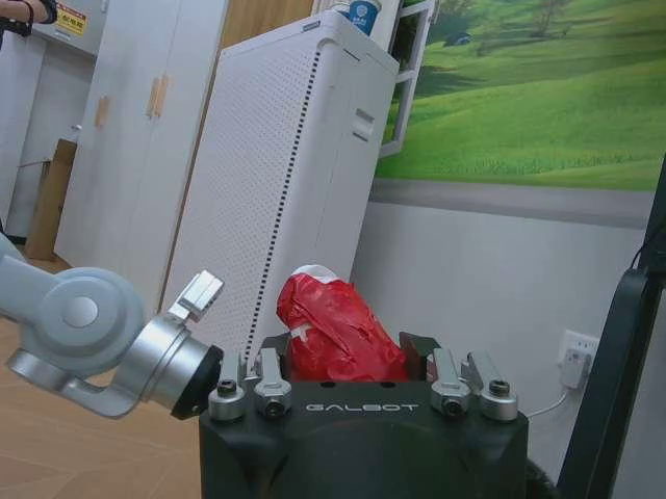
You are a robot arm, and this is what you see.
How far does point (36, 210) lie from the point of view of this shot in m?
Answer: around 2.50 m
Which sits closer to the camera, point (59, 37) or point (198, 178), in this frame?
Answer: point (198, 178)
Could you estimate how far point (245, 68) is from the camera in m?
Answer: around 1.22 m
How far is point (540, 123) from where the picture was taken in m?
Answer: around 1.07 m
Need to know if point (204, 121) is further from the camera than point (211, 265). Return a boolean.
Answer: true
